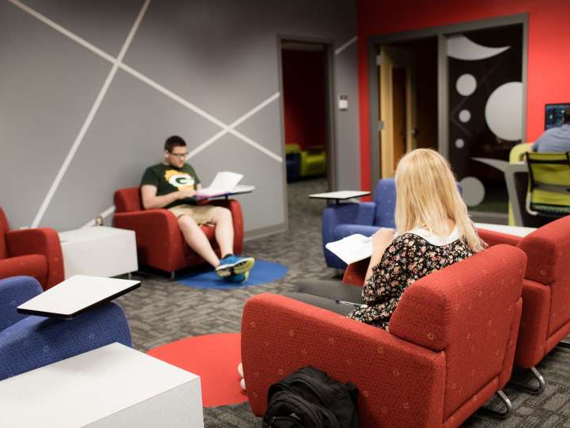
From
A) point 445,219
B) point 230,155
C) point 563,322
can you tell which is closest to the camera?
point 445,219

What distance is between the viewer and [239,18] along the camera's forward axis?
19.7 feet

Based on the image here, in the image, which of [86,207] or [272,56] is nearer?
[86,207]

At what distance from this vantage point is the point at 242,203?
6.13 m

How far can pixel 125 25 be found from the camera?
199 inches

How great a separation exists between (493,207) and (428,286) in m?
5.33

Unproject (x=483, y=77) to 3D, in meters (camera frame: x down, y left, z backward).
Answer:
(-1.53, -2.22, -6.48)

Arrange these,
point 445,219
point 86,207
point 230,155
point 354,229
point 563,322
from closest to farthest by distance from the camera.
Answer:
1. point 445,219
2. point 563,322
3. point 354,229
4. point 86,207
5. point 230,155

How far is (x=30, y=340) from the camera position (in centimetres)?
173

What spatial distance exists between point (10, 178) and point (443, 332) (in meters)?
3.79

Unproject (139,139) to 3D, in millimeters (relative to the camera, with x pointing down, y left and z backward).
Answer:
(-676, 1313, -5207)

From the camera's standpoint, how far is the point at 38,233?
13.0 ft

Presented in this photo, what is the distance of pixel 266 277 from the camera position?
4.61 meters

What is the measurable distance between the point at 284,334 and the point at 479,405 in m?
0.77

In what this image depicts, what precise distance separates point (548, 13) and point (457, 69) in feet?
3.68

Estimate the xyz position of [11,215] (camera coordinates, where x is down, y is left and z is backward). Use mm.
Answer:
(9, 2111, -4442)

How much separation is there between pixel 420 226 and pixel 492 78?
4.96 metres

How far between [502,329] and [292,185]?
8832 millimetres

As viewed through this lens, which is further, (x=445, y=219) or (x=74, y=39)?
(x=74, y=39)

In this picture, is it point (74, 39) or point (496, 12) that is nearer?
point (74, 39)

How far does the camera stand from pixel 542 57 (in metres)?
5.93

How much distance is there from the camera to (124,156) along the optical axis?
16.7 ft

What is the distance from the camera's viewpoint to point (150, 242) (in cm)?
474
